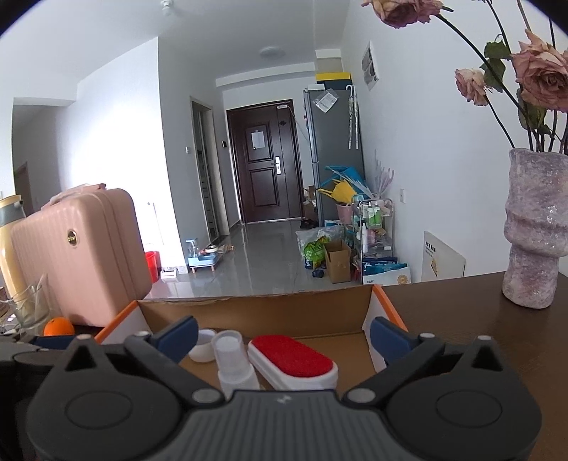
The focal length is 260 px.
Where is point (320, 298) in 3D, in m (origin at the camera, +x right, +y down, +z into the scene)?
(0.042, 0.051, 0.317)

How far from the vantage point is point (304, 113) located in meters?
4.095

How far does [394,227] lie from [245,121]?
3599 mm

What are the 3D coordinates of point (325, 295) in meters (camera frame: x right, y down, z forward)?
(0.048, 0.047, 0.316)

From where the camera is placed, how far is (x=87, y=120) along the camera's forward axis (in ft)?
7.376

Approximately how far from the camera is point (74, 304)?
14.35 inches

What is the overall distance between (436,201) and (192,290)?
7.132 feet

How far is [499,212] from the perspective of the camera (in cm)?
62.1

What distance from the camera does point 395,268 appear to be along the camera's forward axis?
1609 millimetres

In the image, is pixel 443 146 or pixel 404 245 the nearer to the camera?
pixel 443 146

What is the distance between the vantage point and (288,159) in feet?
14.526

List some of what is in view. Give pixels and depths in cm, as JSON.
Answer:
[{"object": "red brush", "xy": [292, 359], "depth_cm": 23.6}, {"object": "bottle", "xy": [233, 358], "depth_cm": 13.8}]

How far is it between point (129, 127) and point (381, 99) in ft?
8.249

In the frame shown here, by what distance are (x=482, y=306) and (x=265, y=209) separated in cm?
459.4

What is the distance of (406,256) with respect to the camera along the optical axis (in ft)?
5.273

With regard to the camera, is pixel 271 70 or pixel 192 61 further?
pixel 271 70

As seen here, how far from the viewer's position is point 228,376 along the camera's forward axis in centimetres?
13.9

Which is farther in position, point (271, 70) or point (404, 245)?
point (271, 70)
